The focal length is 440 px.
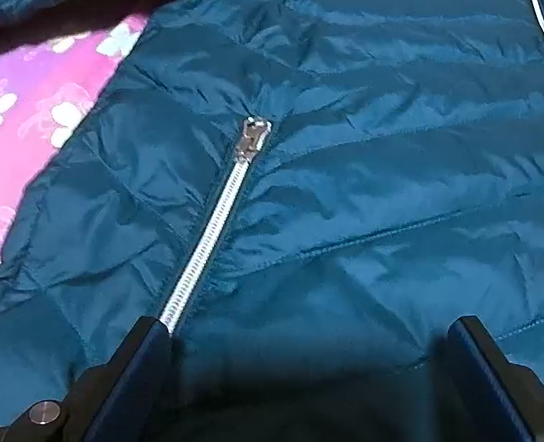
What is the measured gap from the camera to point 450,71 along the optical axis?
21.2 cm

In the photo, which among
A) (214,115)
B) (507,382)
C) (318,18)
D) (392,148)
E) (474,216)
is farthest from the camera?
(318,18)

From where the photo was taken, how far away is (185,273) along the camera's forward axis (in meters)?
0.154

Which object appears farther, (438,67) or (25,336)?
(438,67)

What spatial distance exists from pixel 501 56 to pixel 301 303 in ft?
0.664

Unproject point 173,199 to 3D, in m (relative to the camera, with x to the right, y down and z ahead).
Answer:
(-0.040, -0.008, 0.174)

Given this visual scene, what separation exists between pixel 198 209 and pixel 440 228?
3.65 inches

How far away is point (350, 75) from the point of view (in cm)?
21.1

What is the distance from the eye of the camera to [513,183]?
0.164m

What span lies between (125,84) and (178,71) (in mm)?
28

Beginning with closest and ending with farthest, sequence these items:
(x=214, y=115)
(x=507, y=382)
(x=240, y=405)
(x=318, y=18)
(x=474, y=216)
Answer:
(x=507, y=382) < (x=240, y=405) < (x=474, y=216) < (x=214, y=115) < (x=318, y=18)

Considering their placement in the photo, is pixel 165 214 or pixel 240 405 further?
pixel 165 214

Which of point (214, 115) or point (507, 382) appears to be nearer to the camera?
point (507, 382)

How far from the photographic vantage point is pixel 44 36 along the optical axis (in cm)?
28.9

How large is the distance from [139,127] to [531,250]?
172 millimetres

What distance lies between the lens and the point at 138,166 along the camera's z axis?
180 millimetres

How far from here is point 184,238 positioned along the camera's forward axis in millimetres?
164

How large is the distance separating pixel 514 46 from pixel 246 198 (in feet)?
0.675

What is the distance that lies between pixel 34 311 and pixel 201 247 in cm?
6.9

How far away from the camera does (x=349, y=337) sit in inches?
5.21

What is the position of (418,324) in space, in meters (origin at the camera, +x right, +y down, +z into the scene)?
(0.046, 0.033, 0.133)

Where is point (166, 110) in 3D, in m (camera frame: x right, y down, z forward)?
(-0.051, -0.052, 0.200)

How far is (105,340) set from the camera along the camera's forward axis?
0.140m
